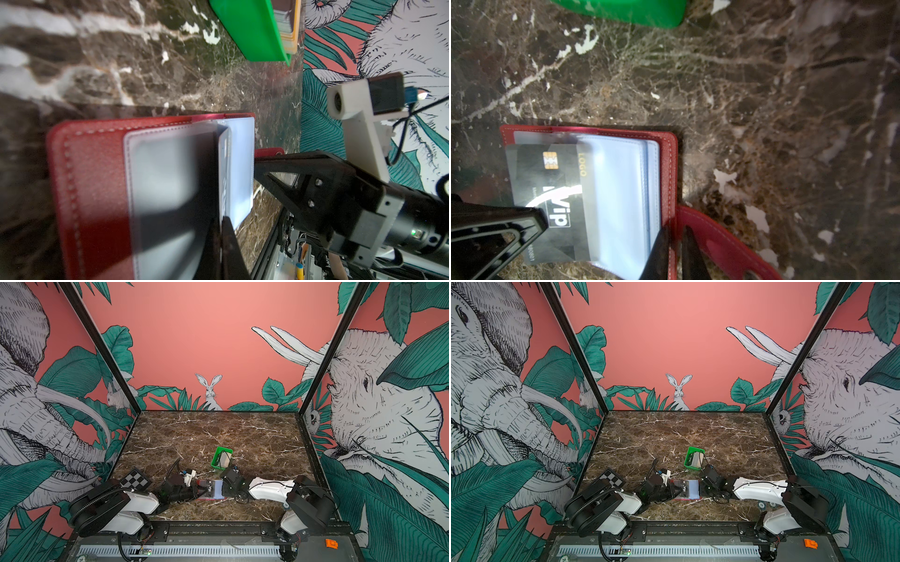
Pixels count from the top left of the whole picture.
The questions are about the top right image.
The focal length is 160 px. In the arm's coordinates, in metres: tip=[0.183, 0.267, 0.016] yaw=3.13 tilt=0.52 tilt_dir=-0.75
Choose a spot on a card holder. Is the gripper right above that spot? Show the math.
Card holder: at (670, 170)
Spot straight below the gripper: (672, 235)
Offset right in the picture ≈ 0.000 m
Offset up in the picture ≈ 0.038 m
Picture right, in the arm's axes = (cos(yaw), sin(yaw)) = (cos(3.13), sin(3.13)) = (-1.000, 0.012)
Picture up, in the arm's axes = (-sin(yaw), cos(yaw)) = (-0.012, -1.000)
Move = offset right · picture right + offset up · picture up = 0.000 · (-1.000, 0.012) + 0.038 · (-0.012, -1.000) = (0.000, -0.038) m
Target = tip + move = (0.183, 0.267) + (0.000, -0.038) = (0.183, 0.229) m
Length of the move = √(0.000² + (-0.038)²) = 0.038 m
Lined up (within 0.02 m)? 0.038 ≥ 0.02, so no
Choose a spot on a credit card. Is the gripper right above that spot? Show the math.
Credit card: at (548, 194)
Spot straight below the gripper: (672, 235)
Offset right in the picture ≈ -0.086 m
Offset up in the picture ≈ 0.018 m
Picture right, in the arm's axes = (cos(yaw), sin(yaw)) = (cos(3.13), sin(3.13)) = (-1.000, 0.012)
Picture up, in the arm's axes = (-sin(yaw), cos(yaw)) = (-0.012, -1.000)
Move = offset right · picture right + offset up · picture up = -0.086 · (-1.000, 0.012) + 0.018 · (-0.012, -1.000) = (0.086, -0.019) m
Target = tip + move = (0.183, 0.267) + (0.086, -0.019) = (0.269, 0.248) m
Length of the move = √(0.086² + (-0.019)²) = 0.088 m
Lined up (within 0.02 m)? 0.088 ≥ 0.02, so no
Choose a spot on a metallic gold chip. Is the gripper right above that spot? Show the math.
Metallic gold chip: at (551, 161)
Spot straight below the gripper: (672, 235)
Offset right in the picture ≈ -0.081 m
Offset up in the picture ≈ 0.039 m
Picture right, in the arm's axes = (cos(yaw), sin(yaw)) = (cos(3.13), sin(3.13)) = (-1.000, 0.012)
Picture up, in the arm's axes = (-sin(yaw), cos(yaw)) = (-0.012, -1.000)
Move = offset right · picture right + offset up · picture up = -0.081 · (-1.000, 0.012) + 0.039 · (-0.012, -1.000) = (0.081, -0.040) m
Target = tip + move = (0.183, 0.267) + (0.081, -0.040) = (0.264, 0.227) m
Length of the move = √(0.081² + (-0.040)²) = 0.090 m
Lined up (within 0.02 m)? 0.090 ≥ 0.02, so no
